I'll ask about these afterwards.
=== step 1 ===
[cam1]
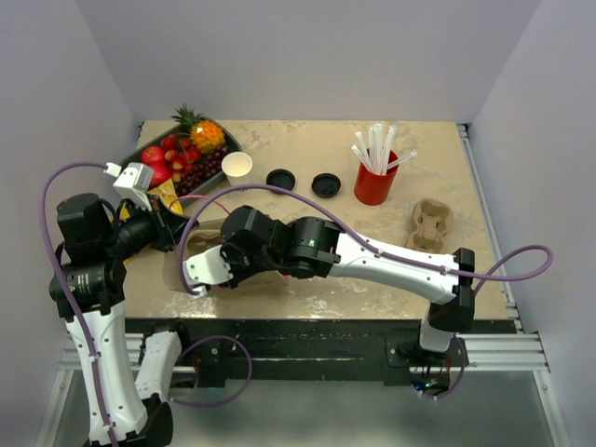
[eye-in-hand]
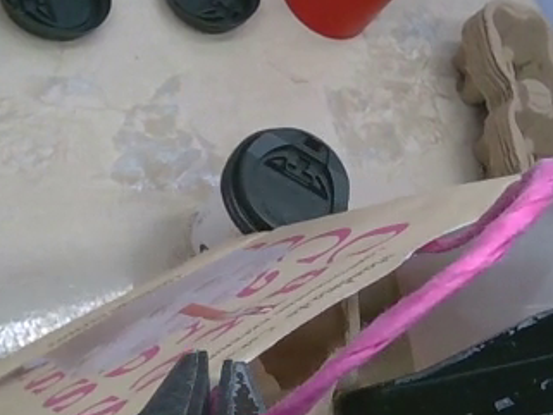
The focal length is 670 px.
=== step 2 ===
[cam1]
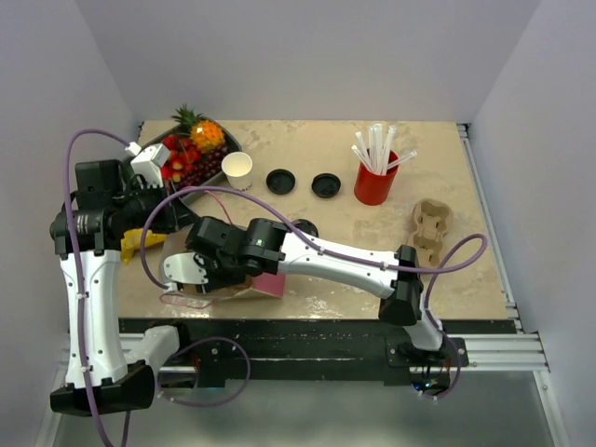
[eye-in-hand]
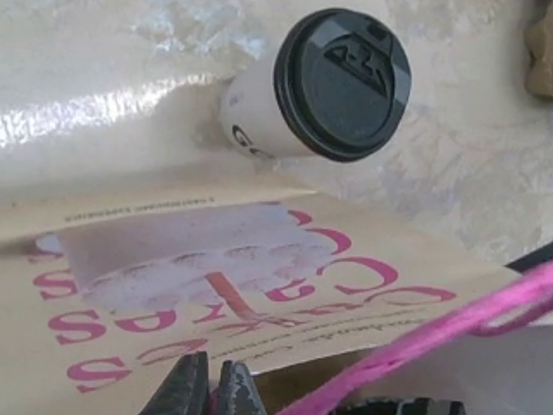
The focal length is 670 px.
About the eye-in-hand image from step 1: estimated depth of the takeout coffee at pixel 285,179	17 in
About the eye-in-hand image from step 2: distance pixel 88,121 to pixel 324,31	6 in
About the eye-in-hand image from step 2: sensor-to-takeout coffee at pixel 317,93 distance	15 in
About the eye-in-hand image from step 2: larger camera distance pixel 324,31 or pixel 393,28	pixel 393,28
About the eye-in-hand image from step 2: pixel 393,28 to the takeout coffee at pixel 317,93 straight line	9 in
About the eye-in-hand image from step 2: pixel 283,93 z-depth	15 in
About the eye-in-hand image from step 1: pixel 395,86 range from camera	28 in
